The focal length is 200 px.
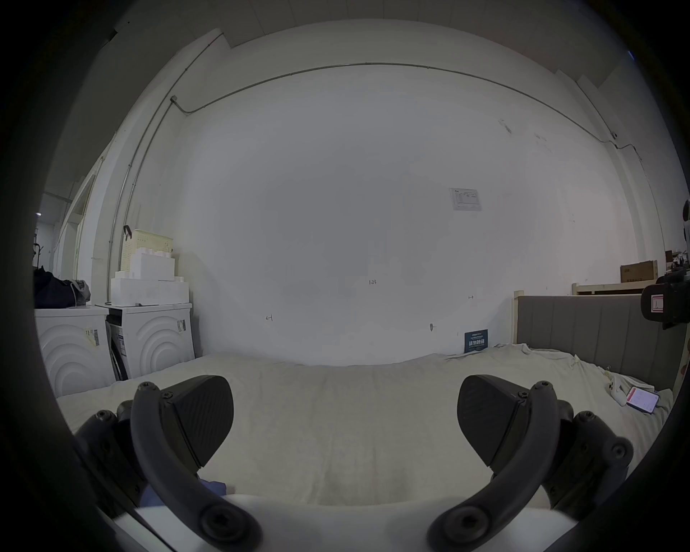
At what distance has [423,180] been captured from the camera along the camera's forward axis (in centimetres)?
117.8

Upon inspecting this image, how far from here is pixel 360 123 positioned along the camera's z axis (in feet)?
4.077

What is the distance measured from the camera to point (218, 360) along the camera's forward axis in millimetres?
1012

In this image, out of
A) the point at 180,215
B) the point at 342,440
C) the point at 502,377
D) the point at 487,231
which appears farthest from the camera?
the point at 180,215

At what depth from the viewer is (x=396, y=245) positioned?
1169mm

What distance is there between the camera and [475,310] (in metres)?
1.094

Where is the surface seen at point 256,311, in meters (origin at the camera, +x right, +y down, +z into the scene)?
(-0.571, 0.220, 1.221)

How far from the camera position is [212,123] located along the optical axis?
1.404m

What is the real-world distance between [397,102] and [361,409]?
6.607ft

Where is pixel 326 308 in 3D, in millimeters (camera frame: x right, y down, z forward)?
(-110, 185, 1178)

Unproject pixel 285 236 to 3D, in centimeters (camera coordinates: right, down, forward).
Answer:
(-38.2, -25.6, 123.6)

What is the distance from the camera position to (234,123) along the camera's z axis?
1365mm

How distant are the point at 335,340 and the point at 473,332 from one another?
2.814 feet

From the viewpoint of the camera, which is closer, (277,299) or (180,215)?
(277,299)

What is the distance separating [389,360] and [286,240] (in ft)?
3.168

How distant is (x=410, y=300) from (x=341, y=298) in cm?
40.4

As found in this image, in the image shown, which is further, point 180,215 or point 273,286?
point 180,215

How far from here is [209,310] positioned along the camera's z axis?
1262 mm

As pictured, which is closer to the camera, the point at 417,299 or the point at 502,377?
the point at 502,377

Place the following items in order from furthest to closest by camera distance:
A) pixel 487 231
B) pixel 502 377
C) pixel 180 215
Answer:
pixel 180 215 > pixel 487 231 > pixel 502 377

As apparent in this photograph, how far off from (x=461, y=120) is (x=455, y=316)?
155.4 cm

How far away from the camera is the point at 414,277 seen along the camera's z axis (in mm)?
1147

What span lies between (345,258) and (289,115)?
1.320 metres
